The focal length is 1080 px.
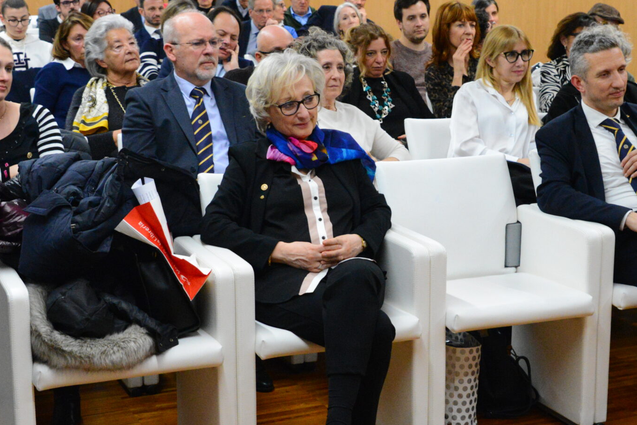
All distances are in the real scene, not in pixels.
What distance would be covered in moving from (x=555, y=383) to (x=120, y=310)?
5.12 feet

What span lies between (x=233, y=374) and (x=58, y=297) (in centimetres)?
53

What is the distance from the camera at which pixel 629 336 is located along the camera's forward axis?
4.63 m

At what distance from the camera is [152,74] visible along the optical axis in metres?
5.39

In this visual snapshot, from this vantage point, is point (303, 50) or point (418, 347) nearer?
point (418, 347)

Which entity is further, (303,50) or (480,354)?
(303,50)

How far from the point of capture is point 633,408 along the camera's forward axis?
12.4 ft

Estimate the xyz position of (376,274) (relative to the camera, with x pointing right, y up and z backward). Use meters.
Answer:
(0.17, -0.18, -3.14)

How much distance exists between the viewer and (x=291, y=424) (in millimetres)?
3719

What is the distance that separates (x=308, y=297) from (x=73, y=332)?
674 millimetres

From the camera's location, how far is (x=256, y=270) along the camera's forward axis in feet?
10.8

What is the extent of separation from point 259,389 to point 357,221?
3.08 feet

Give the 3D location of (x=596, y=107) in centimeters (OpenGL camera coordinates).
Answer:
(100, 38, -382)

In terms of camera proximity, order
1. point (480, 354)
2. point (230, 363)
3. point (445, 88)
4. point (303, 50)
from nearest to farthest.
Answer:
1. point (230, 363)
2. point (480, 354)
3. point (303, 50)
4. point (445, 88)

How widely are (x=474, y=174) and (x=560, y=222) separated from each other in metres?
0.36

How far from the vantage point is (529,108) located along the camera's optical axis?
468 centimetres

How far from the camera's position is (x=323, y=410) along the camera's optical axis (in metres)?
3.84

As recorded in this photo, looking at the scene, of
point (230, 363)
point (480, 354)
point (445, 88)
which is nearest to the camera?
point (230, 363)

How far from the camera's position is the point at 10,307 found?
2.86 meters

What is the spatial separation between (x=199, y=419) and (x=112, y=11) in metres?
5.08

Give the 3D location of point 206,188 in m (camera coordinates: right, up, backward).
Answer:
(-0.36, 0.08, -3.51)

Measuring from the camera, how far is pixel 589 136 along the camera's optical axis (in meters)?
3.77

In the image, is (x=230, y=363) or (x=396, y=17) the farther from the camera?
(x=396, y=17)
